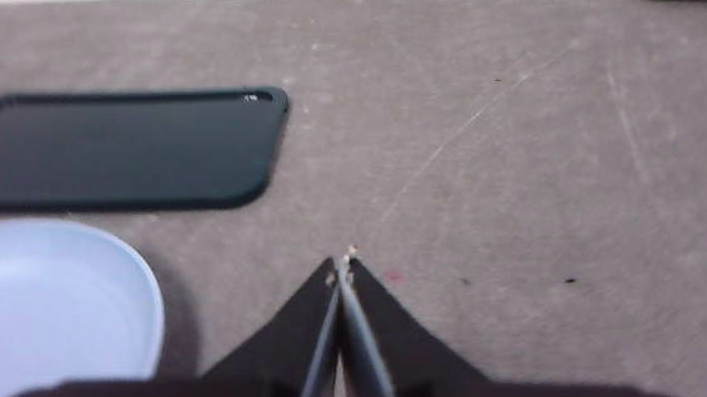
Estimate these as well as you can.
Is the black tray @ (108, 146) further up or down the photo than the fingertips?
In the photo, the black tray @ (108, 146) appears further up.
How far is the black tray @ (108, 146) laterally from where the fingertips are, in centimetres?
I'd say 17.4cm left.
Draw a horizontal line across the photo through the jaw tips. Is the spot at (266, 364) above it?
No.
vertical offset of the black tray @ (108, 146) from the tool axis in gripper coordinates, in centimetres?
You'd move 6.9cm down.
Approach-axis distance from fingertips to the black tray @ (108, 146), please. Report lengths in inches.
Around 11.6in to go.
